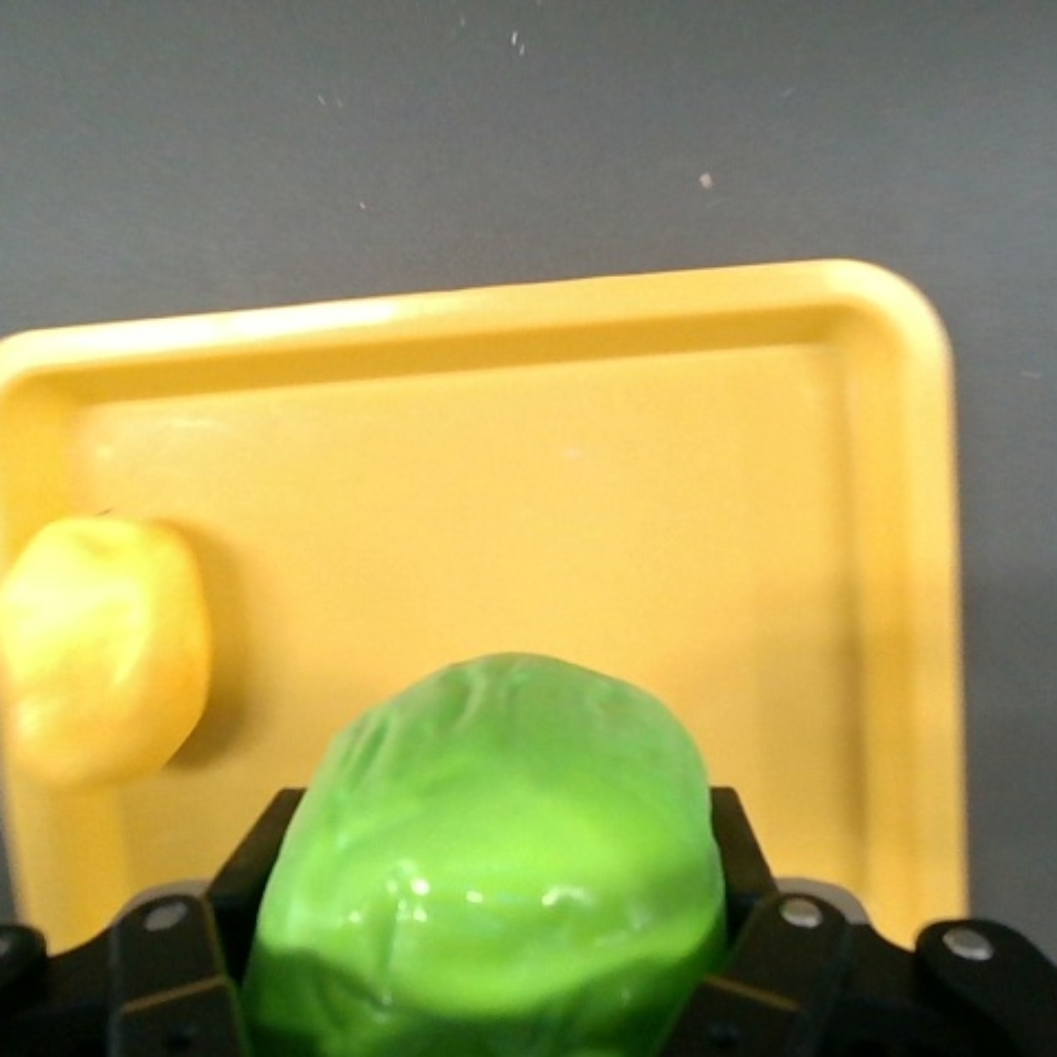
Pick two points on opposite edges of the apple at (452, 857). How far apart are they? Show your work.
Actual size ~ 6.2 cm
Edge pixels: (277, 857), (717, 857)
Size in the image = 717 - 277 = 440 px
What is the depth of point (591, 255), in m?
0.300
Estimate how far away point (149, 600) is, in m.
0.264
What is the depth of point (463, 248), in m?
0.300
